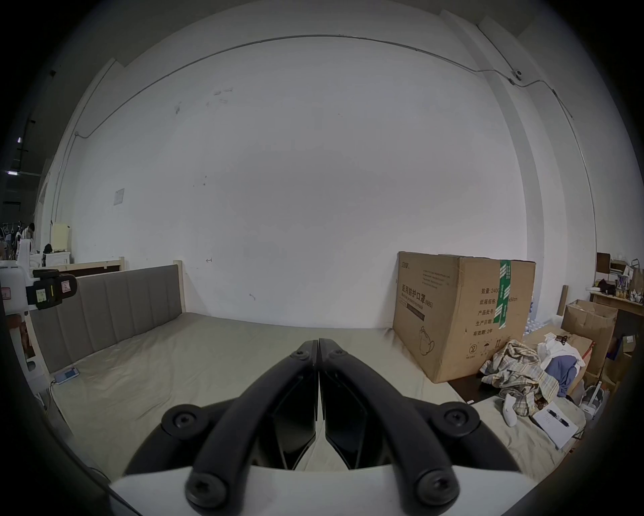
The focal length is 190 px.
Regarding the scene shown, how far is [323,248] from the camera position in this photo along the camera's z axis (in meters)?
1.160

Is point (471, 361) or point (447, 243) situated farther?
point (447, 243)

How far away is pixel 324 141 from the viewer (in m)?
1.117

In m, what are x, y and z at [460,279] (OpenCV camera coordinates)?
(0.470, 0.071, 0.535)

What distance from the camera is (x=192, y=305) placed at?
120.0 centimetres

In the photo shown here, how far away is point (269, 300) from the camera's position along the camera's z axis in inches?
46.63

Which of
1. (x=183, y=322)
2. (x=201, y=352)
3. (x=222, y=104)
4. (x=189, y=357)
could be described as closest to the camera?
(x=189, y=357)

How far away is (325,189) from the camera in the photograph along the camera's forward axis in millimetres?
1137

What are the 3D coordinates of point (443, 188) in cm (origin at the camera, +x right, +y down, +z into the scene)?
(85.1, -49.0, 110.3)

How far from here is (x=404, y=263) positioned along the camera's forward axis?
1057 millimetres

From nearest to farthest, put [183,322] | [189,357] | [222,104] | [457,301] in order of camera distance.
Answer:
[457,301] → [189,357] → [183,322] → [222,104]

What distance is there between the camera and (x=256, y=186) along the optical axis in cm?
114.7

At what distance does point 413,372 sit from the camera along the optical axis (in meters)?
0.654

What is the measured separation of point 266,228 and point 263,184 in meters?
0.293

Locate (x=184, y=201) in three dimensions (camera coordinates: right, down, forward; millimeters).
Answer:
(-1049, -433, 1164)

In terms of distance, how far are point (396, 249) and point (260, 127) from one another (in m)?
1.273

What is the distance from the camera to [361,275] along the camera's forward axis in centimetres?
116.3

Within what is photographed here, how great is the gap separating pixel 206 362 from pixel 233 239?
30.89 inches

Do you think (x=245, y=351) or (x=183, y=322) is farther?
(x=183, y=322)

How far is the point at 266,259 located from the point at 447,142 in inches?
62.64

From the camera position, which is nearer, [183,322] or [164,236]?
[183,322]

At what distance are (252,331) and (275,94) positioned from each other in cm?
171.7

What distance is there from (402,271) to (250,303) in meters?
0.989
